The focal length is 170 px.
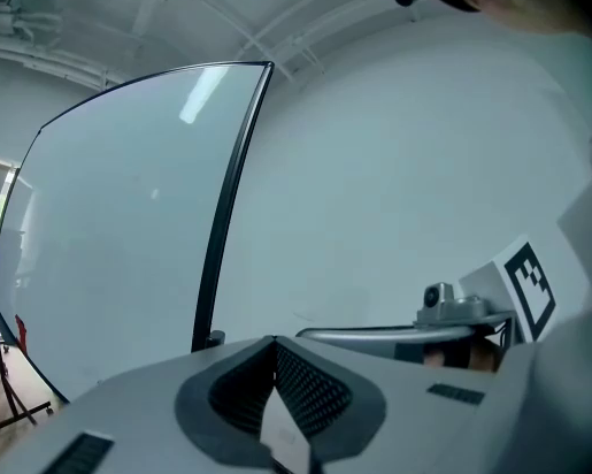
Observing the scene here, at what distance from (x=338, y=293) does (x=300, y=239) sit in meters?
0.362

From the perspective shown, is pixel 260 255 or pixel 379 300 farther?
pixel 260 255

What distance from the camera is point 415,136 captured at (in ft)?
2.414

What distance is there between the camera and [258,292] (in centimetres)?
104.9

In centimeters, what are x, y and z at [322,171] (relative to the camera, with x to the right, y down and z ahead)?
(16.1, -38.6, 101.5)

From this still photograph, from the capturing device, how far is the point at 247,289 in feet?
3.653

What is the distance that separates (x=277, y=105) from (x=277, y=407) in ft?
8.164

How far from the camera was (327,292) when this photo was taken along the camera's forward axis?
2.634 ft

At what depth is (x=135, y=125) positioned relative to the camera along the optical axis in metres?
0.281

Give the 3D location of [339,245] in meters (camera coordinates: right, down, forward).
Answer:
(0.212, 0.040, 0.838)

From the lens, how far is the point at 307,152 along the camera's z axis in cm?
113.2

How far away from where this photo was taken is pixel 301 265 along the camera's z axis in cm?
92.6

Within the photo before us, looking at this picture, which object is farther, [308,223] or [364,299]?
[308,223]

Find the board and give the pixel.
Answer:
[121, 231]

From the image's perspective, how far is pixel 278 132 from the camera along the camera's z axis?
1.409m

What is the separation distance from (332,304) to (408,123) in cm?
99.5

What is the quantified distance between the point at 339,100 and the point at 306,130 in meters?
0.327

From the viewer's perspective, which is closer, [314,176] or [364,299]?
[364,299]
